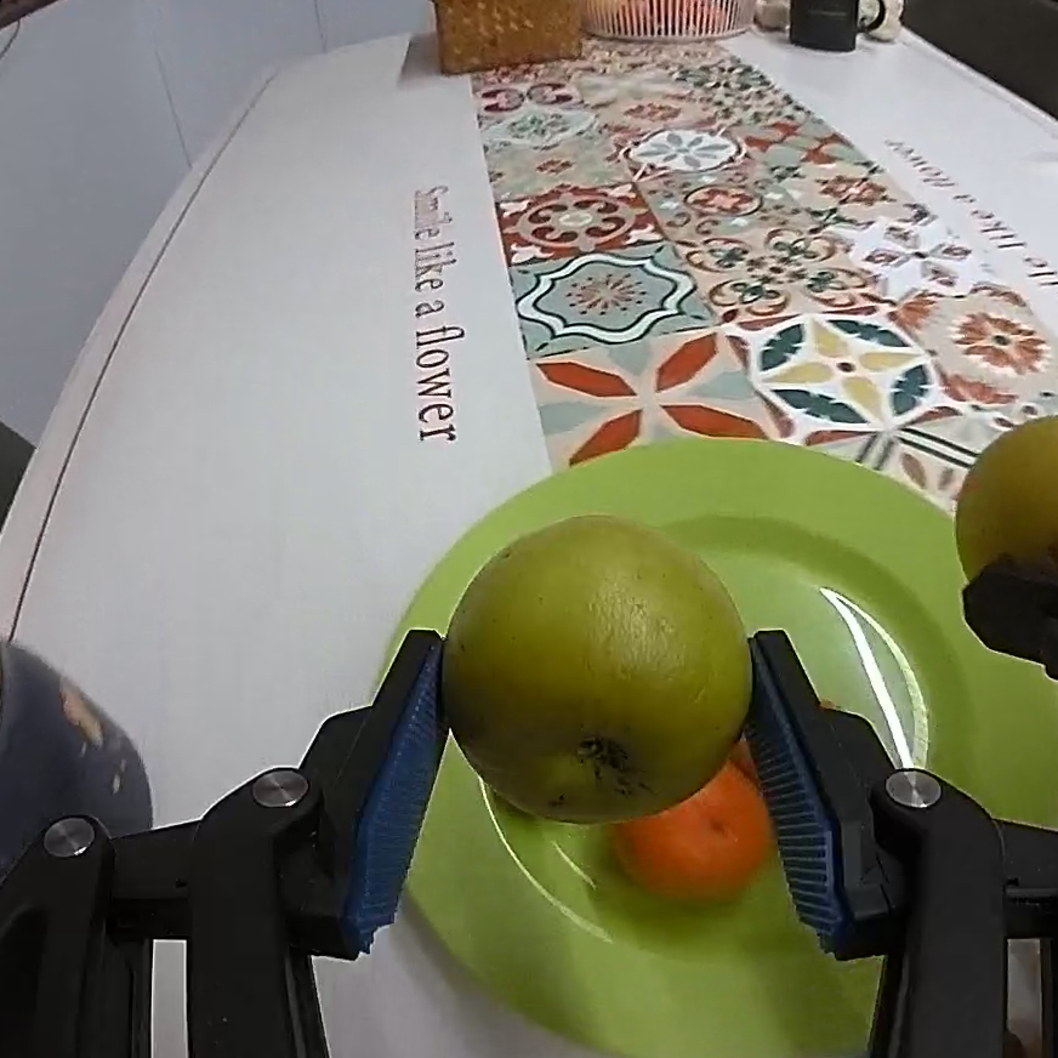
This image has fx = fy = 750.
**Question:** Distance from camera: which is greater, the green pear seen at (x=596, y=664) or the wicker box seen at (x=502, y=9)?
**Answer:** The wicker box.

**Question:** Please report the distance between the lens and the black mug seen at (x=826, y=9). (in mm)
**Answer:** 720 mm.

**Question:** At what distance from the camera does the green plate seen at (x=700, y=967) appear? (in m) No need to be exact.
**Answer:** 0.16 m.

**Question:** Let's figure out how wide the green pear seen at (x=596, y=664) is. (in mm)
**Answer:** 45 mm.

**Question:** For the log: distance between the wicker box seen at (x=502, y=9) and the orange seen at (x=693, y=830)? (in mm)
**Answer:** 785 mm.

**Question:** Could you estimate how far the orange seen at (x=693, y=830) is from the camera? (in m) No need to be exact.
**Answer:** 0.17 m.

